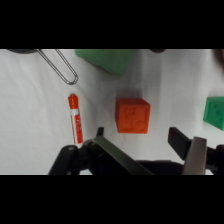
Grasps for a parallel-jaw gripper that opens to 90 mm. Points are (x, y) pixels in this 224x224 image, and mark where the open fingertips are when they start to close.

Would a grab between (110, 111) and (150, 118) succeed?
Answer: Yes

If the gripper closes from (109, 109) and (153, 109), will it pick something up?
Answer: Yes

